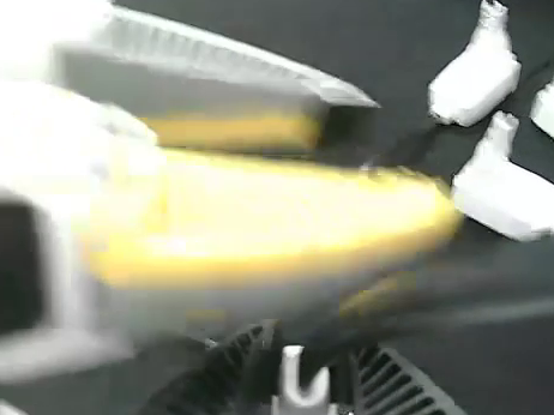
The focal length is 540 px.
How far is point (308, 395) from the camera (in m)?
0.114
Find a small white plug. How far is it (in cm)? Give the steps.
Location: (303, 410)
Edges: (271, 400), (331, 400)
Size in the image = 331 - 271 = 60 px
Actual size ≈ 1.3 cm
Depth = focal length × actual size / size in the image = 540 × 1.3 / 60 = 11.7 cm
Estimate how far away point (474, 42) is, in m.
0.334
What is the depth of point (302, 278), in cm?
8.2
